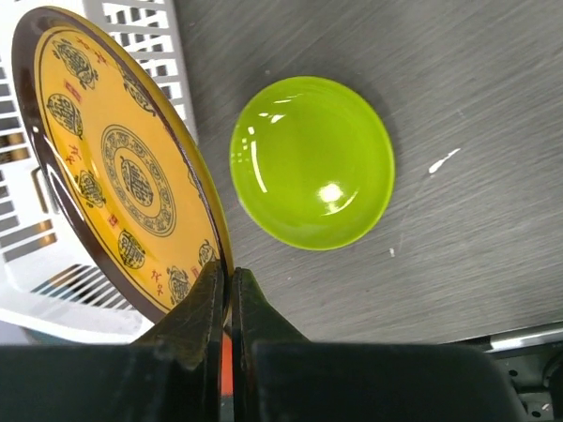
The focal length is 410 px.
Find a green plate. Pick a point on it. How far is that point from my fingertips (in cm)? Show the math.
Where the fingertips would meet: at (228, 272), depth ≈ 14.9 cm
Green plate: at (310, 147), depth ≈ 35.3 cm
Forward = object depth − fingertip depth = 35.3 − 14.9 = 20.4 cm
Right of the fingertips ≈ 6.7 cm
Down from the fingertips ≈ -8.5 cm
Straight-line distance = √(forward² + right² + down²) = √(20.4² + 6.7² + (-8.5)²) = 23.1 cm
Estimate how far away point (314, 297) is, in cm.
41.7
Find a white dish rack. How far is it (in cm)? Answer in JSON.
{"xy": [42, 288], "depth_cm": 49.0}
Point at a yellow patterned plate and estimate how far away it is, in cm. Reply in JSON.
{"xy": [116, 152], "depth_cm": 18.1}
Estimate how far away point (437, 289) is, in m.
0.348
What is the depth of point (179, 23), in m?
0.390
